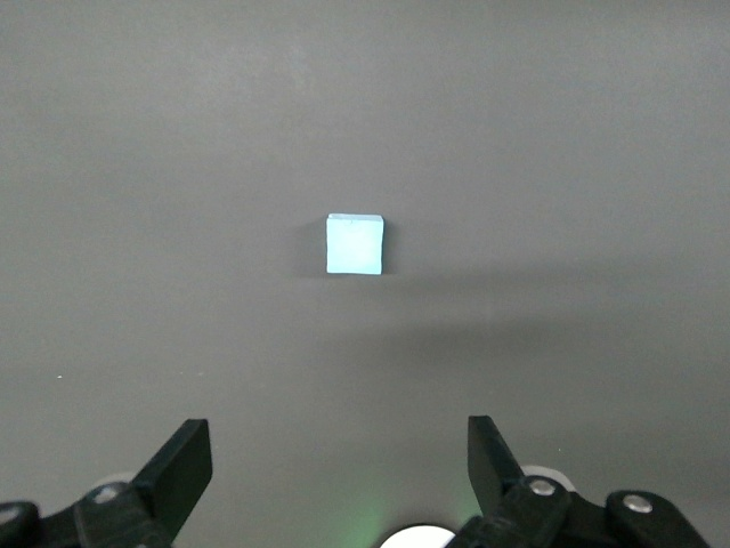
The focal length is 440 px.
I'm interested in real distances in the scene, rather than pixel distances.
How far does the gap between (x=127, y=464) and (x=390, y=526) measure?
391 mm

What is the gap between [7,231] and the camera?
0.533 meters

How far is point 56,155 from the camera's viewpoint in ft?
1.678

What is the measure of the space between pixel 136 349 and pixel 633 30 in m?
0.708

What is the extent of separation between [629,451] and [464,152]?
0.484 m

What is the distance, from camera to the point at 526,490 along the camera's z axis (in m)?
0.105

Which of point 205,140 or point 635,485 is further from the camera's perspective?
point 635,485

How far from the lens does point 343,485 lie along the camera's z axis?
0.634 metres

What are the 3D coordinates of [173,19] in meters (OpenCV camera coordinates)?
(-0.212, -0.282, 0.477)

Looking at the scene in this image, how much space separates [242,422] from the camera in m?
0.606

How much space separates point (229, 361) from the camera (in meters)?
0.582

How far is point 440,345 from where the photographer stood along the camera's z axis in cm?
58.0

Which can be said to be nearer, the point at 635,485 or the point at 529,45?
the point at 529,45

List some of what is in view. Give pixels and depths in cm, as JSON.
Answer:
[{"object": "blue block", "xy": [354, 246], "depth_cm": 48.5}]

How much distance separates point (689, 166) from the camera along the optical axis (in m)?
0.524

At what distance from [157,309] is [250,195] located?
19.2cm

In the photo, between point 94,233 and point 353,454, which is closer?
point 94,233

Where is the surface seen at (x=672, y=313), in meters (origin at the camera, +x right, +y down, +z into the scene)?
(0.397, 0.045, 0.572)
